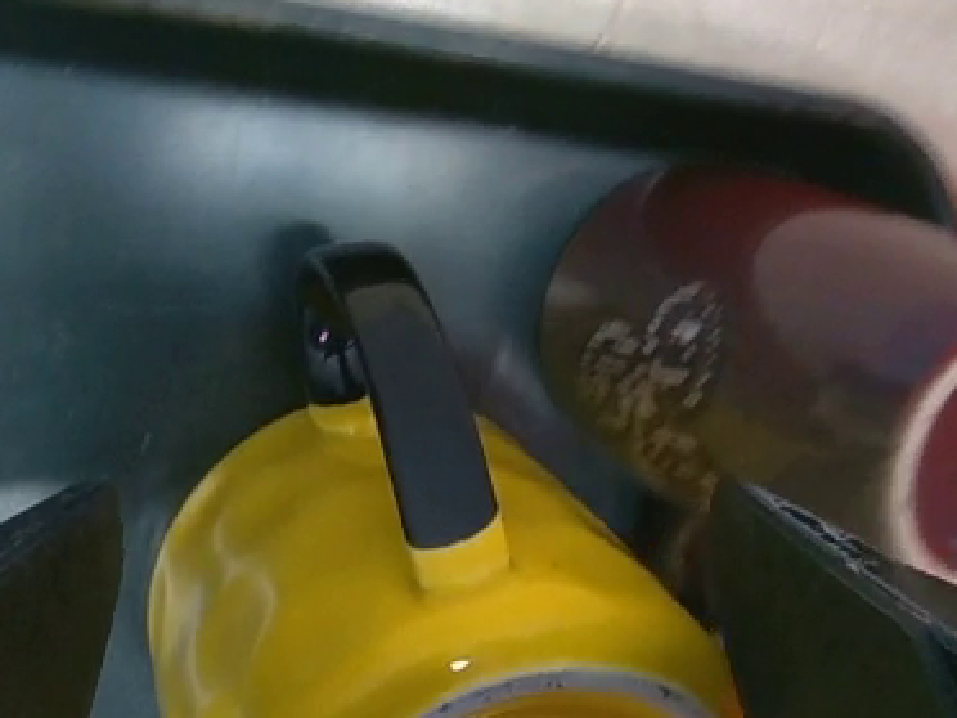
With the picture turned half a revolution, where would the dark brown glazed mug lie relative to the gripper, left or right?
left

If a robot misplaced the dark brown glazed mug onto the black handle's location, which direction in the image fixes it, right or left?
right

